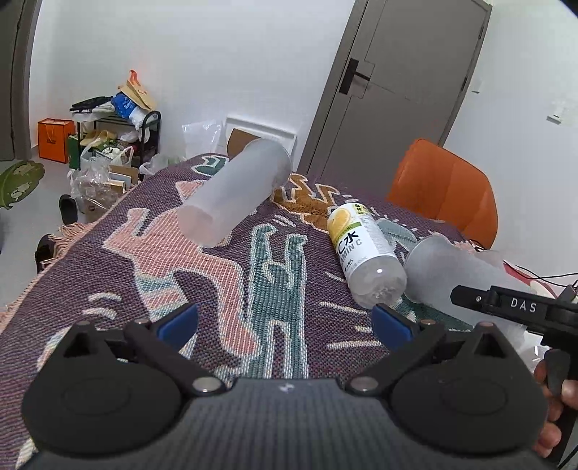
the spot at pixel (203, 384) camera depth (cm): 5.9
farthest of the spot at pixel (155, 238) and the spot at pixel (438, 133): spot at pixel (438, 133)
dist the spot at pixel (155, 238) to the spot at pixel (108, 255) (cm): 5.6
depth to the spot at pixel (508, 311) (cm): 13.3
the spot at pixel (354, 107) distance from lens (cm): 143.0
